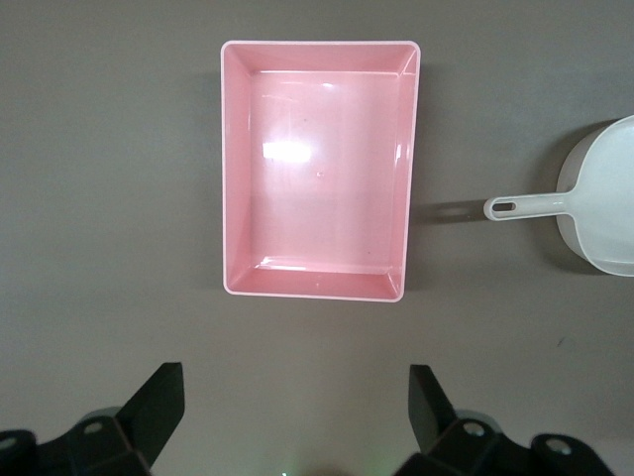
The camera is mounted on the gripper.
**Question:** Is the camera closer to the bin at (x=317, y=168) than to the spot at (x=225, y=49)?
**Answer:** No

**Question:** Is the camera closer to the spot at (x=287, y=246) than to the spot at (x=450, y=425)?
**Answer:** No

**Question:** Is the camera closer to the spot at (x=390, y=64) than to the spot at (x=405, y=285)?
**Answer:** Yes

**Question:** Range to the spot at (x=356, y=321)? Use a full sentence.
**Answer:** The image puts the spot at (x=356, y=321) at a depth of 619mm.

